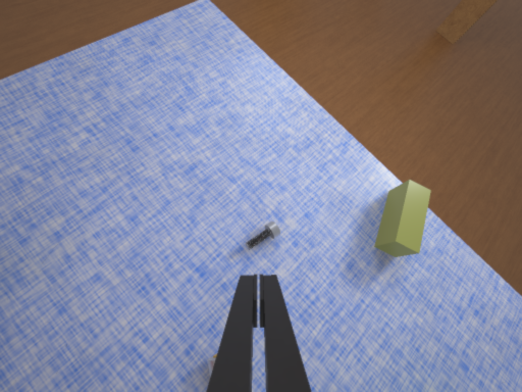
range to the bolt from gripper tips: 9.7 centimetres.
delta to the block (gripper frame): 13.7 centimetres right, 0.2 centimetres up, 10.6 centimetres forward.
pixel (15, 208) ahead of fingertips along the gripper's axis: 8.5 centimetres.
horizontal and vertical TCP correction for pixel (12, 316): 18.0 centimetres left, 5.1 centimetres down.
pixel (15, 208) alignment move from the gripper's centerline: 20.1 centimetres left, 2.0 centimetres up.
end effector lateral offset to pixel (314, 136): 6.5 centimetres right.
